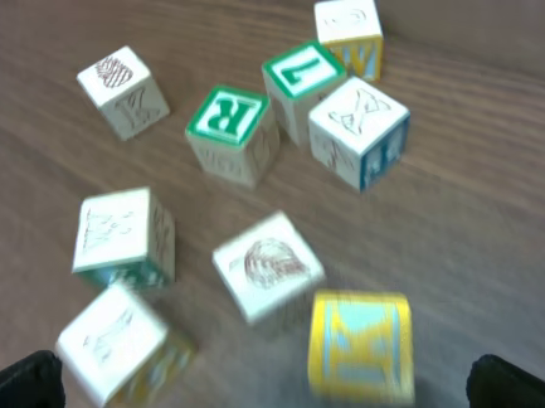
Which one, the white cube at (x=118, y=82) or the yellow cube at (x=361, y=331), is farther from the gripper's fingertips? The white cube
which way does the cream cube at (x=267, y=262) need to move to get to the white cube at (x=118, y=82)? left or right? Left
Can you tell me whether the green-edged white block at (x=126, y=231) is more than 150mm from the gripper's fingertips in a straight line? Answer yes or no. No
To place the white cube at (x=118, y=82) at the cream cube at (x=267, y=262), would a person move it down or up in the picture? Down
do the fingertips overshoot the cream cube at (x=267, y=262) when the gripper goes 90mm forward? Answer yes or no. Yes
